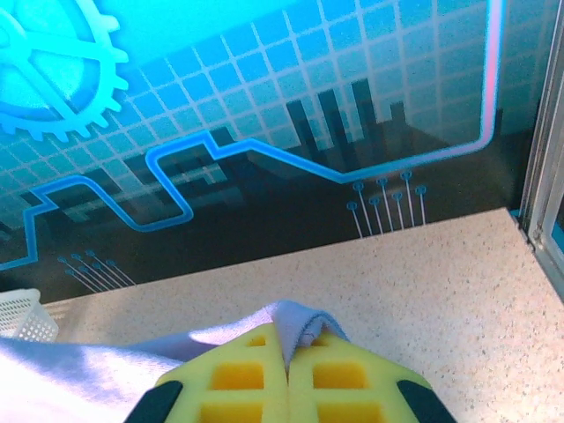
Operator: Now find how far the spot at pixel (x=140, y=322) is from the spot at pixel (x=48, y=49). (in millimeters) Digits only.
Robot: 494
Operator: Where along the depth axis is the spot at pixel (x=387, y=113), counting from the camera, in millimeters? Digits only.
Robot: 446
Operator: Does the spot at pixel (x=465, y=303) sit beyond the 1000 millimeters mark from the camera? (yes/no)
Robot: no
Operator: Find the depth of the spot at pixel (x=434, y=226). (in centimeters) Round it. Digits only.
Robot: 59
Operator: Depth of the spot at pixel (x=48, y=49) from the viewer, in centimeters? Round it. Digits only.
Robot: 40
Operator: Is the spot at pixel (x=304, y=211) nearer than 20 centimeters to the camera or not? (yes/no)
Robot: no
